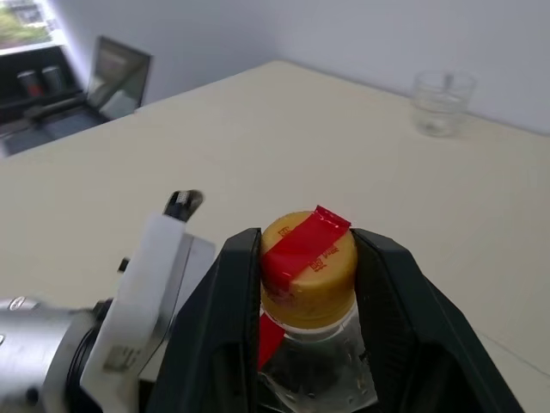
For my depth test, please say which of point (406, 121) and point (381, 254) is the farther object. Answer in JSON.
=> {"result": "point (406, 121)"}
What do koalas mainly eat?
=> Koalas mainly eat eucalyptus leaves.
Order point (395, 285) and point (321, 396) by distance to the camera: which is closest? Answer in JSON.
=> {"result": "point (395, 285)"}
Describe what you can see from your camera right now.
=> My dark gripper fingers are around a clear plastic bottle with a yellow-orange cap and red tape across it. Behind it is a pale table with a clear glass on it, next to a plain wall. Part of a silver and white mechanism shows at the lower left, and some blurry dark items are beyond the table at the upper left.
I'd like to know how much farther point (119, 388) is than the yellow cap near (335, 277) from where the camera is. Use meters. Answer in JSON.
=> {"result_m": 0.023}
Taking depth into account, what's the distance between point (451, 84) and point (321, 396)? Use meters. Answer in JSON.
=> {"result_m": 0.537}
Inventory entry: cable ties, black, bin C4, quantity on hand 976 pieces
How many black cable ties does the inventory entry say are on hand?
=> The entry says there are 976 pieces on hand.
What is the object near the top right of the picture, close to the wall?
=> A clear glass
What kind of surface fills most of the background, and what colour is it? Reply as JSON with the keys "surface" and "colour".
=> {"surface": "tabletop", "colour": "cream"}
